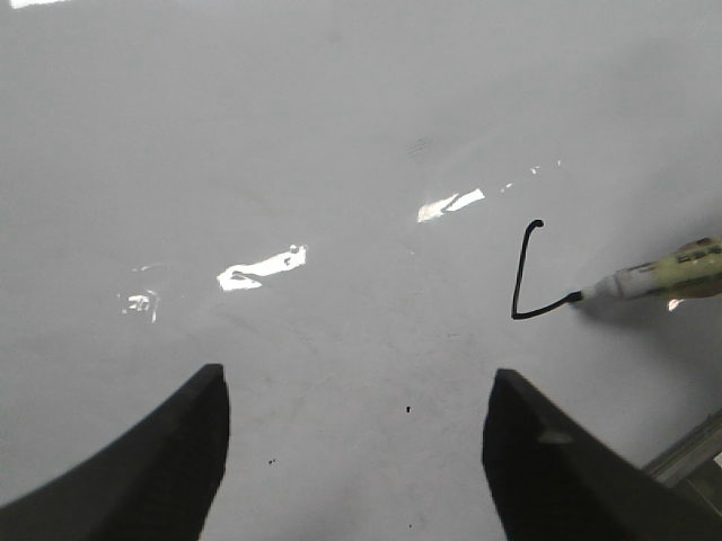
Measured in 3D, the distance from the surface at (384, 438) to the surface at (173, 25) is 7.0in.
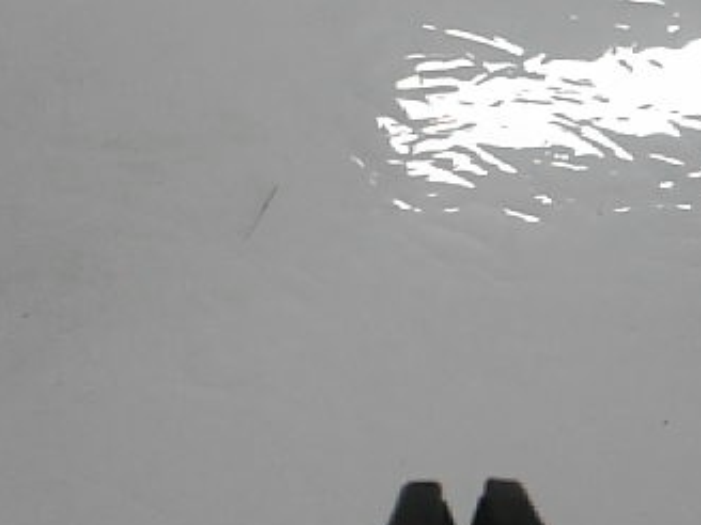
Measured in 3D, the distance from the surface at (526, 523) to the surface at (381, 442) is 6.9in.
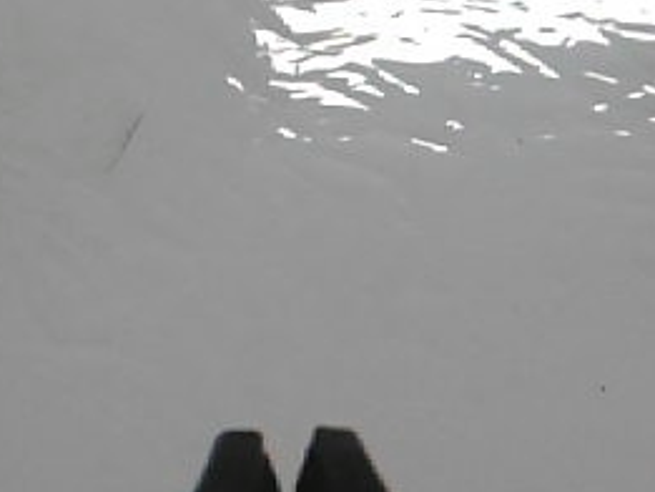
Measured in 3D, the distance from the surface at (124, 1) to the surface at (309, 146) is 2.4in.
